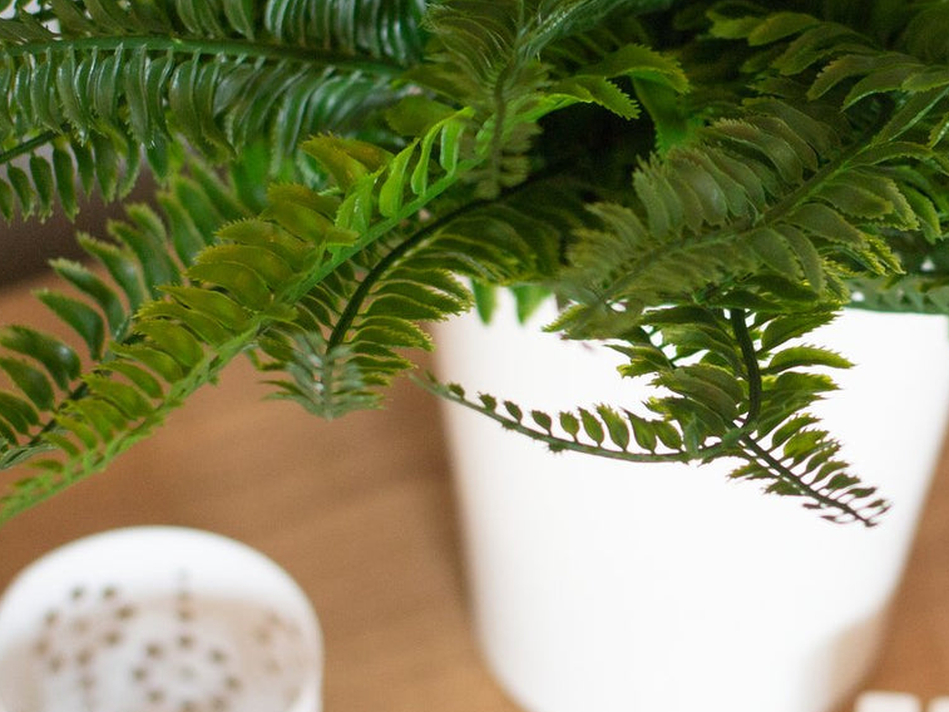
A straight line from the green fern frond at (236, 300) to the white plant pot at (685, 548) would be 0.173m long.
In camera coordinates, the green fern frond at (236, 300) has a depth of 0.617m.
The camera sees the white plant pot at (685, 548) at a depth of 0.752m.
